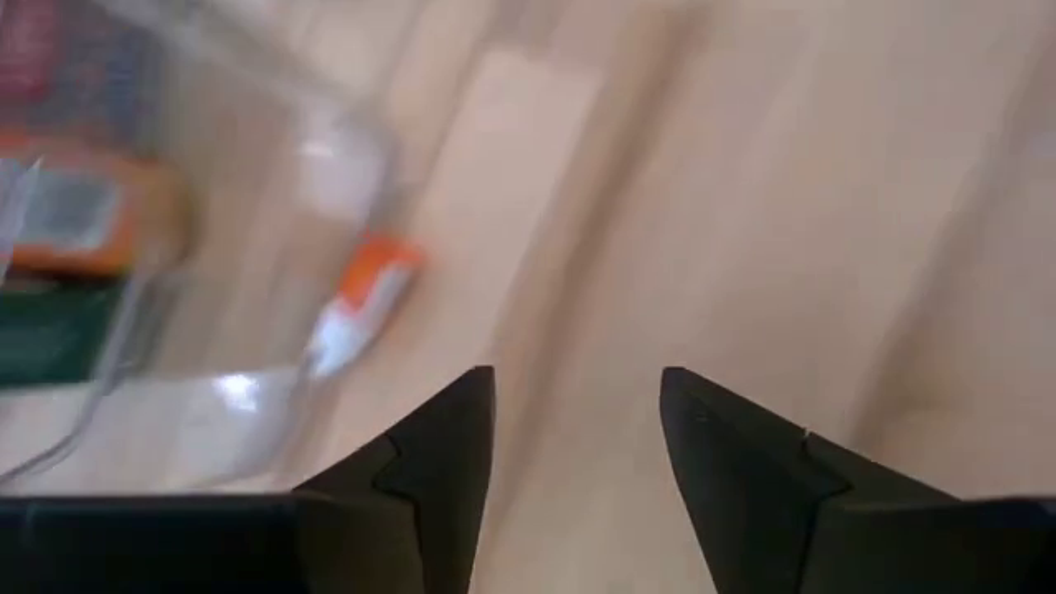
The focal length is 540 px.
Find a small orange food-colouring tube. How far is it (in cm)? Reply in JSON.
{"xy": [383, 269], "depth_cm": 17.2}
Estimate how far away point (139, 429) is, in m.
0.220
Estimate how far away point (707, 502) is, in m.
0.085
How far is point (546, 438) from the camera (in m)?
0.153
